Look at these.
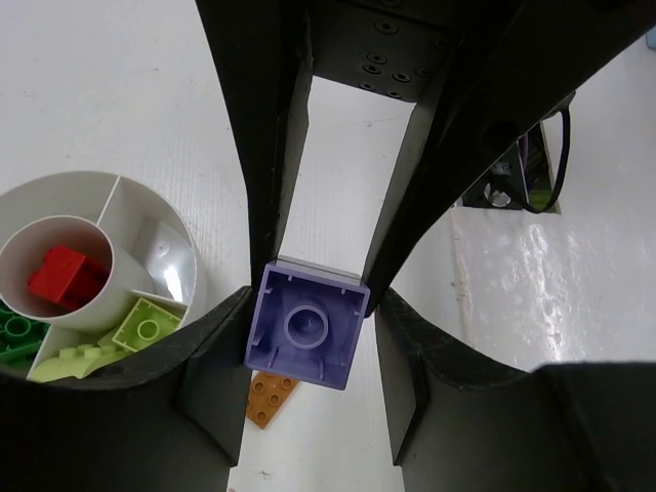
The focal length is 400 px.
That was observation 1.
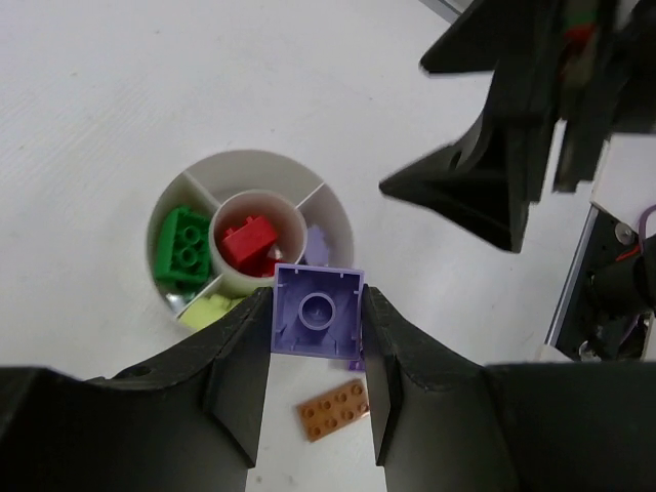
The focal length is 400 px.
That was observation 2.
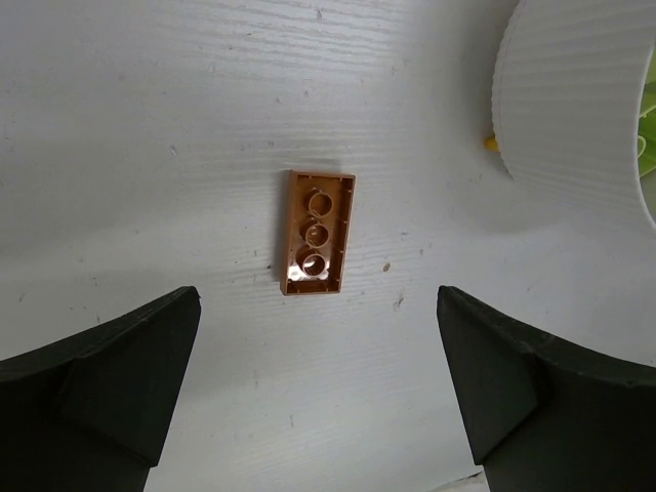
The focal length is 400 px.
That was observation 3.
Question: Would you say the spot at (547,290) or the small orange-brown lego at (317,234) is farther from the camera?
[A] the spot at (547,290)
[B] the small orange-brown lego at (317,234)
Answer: [A] the spot at (547,290)

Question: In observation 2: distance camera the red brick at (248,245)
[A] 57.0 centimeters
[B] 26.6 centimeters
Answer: [B] 26.6 centimeters

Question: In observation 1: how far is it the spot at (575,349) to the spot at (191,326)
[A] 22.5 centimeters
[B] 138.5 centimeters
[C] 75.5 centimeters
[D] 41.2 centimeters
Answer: [D] 41.2 centimeters

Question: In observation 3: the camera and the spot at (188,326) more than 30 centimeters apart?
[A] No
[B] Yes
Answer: [A] No

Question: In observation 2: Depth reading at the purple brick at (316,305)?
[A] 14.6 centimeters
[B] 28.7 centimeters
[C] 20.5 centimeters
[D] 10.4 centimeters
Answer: [A] 14.6 centimeters

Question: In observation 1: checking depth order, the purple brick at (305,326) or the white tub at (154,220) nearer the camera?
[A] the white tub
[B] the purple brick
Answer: [B] the purple brick

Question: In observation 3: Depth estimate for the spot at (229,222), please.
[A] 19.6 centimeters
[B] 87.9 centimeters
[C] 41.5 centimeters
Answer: [A] 19.6 centimeters

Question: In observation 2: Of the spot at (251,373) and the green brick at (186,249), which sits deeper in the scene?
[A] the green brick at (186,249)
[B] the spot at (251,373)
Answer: [A] the green brick at (186,249)

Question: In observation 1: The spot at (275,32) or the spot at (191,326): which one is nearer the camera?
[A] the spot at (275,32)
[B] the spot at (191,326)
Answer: [A] the spot at (275,32)

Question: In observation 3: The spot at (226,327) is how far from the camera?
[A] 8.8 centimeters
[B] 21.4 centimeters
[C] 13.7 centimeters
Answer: [B] 21.4 centimeters

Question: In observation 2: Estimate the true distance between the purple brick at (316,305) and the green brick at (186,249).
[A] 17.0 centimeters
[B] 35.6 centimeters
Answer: [A] 17.0 centimeters

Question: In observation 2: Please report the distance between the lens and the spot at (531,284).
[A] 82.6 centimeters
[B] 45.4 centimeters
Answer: [B] 45.4 centimeters

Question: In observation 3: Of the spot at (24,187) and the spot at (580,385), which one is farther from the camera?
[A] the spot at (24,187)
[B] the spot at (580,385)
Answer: [A] the spot at (24,187)

